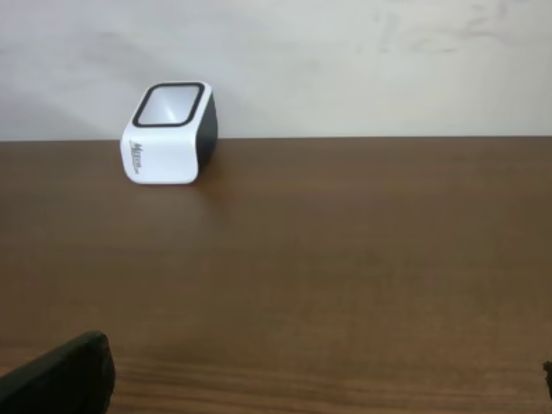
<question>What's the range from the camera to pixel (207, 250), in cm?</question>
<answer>43.1</answer>
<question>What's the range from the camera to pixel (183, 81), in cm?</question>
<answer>63.3</answer>
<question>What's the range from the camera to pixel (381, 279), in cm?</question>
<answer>36.7</answer>
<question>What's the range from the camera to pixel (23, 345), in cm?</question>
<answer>35.6</answer>
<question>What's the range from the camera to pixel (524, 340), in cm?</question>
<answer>29.4</answer>
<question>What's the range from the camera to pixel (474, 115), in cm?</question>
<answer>57.4</answer>
